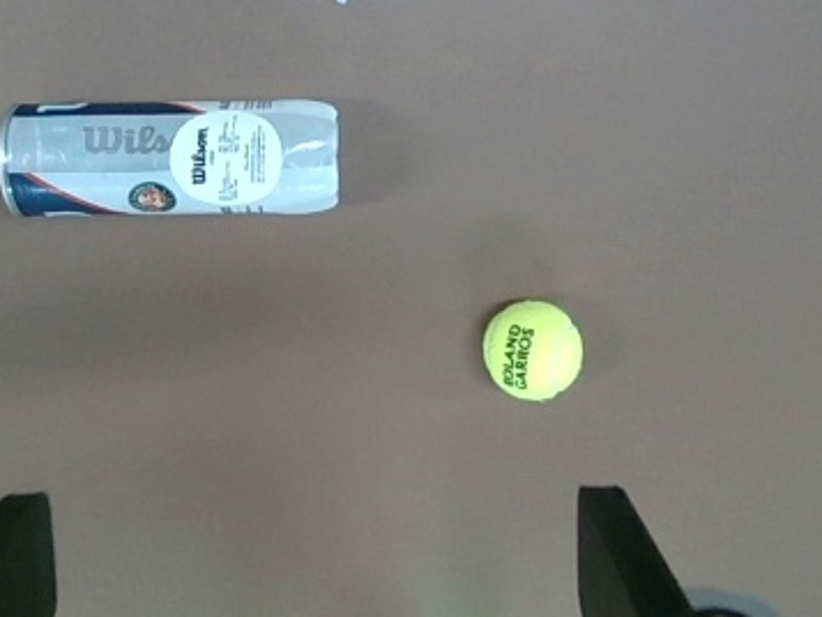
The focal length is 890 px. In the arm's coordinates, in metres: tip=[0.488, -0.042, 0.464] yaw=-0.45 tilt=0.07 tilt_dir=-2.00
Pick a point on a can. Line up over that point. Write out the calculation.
Can: pixel (224, 153)
Spot straight below the gripper: (352, 137)
Gap right in the picture ≈ -0.078 m
Gap up in the picture ≈ 0.001 m
Picture right, in the arm's axes = (cos(yaw), sin(yaw)) = (cos(-0.45), sin(-0.45)) = (0.900, -0.435)
Picture up, in the arm's axes = (-sin(yaw), cos(yaw)) = (0.435, 0.900)
Move = gap right × picture right + gap up × picture up = -0.078 × (0.900, -0.435) + 0.001 × (0.435, 0.900) = (-0.070, 0.035) m
New position = tip + move = (0.488, -0.042) + (-0.070, 0.035) = (0.418, -0.007) m
Distance to move = √((-0.070)² + 0.035²) = 0.078 m
Lined up to begin with (within 0.02 m)? 0.078 ≥ 0.02, so no
